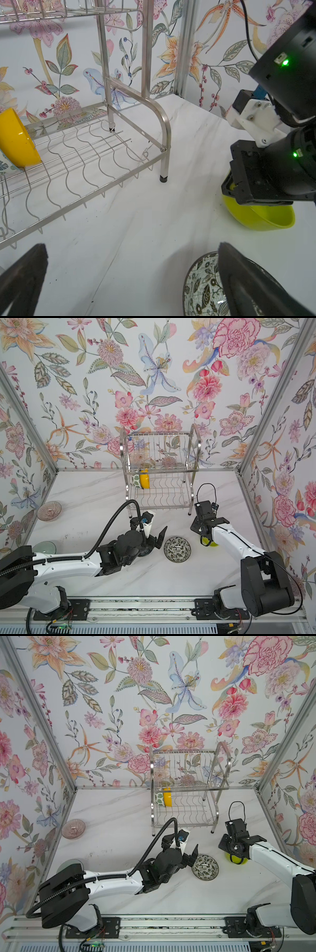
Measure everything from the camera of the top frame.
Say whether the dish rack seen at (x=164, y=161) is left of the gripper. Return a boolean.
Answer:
false
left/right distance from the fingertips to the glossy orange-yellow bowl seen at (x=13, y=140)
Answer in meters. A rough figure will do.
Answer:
left 0.19 meters
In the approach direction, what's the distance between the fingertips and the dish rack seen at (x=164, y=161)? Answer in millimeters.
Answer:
roughly 242 millimeters
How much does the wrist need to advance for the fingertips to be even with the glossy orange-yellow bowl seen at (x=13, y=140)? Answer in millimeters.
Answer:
roughly 213 millimeters
